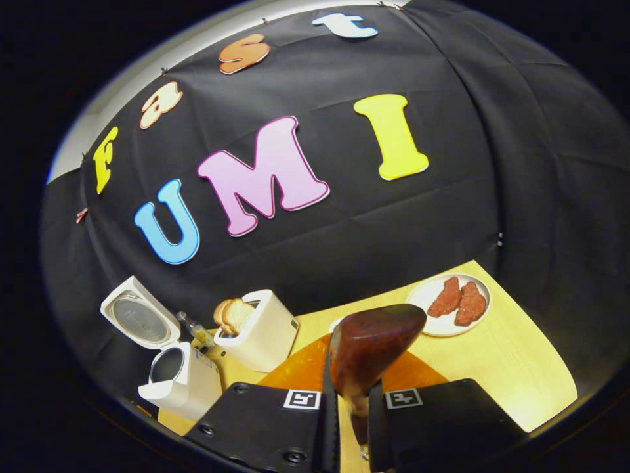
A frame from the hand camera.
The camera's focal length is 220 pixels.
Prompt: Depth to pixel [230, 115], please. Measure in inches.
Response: Seen from the camera, pixel [230, 115] lies at a depth of 21.1 inches.

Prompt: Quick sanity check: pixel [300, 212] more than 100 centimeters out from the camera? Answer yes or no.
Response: No

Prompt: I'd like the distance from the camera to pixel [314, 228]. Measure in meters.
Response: Pixel [314, 228] lies at roughly 0.645 meters from the camera.

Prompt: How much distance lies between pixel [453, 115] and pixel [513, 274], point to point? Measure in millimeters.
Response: Measured point to point, pixel [453, 115] and pixel [513, 274] are 743 millimeters apart.

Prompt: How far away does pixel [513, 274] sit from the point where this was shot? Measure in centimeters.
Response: Measured from the camera, pixel [513, 274] is 55.1 centimeters away.

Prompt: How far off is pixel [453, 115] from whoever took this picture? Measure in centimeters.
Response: From the viewpoint of this photo, pixel [453, 115] is 47.5 centimeters away.

